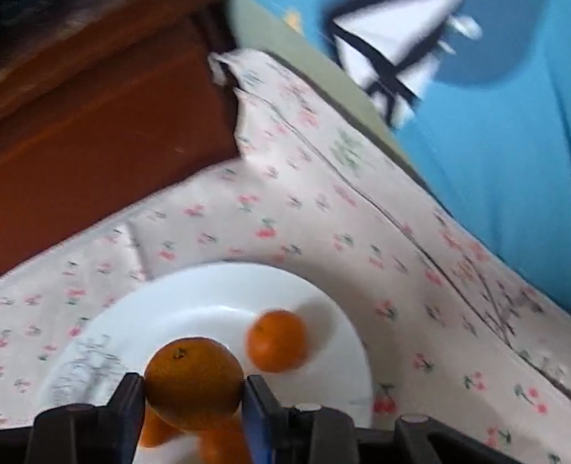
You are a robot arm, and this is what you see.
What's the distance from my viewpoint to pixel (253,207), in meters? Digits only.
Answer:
0.369
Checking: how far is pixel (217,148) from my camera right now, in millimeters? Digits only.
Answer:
405
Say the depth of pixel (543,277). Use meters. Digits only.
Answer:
0.153
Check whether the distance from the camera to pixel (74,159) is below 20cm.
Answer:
No.
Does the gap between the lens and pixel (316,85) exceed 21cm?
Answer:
Yes.
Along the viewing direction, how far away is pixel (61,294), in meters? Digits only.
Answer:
0.356
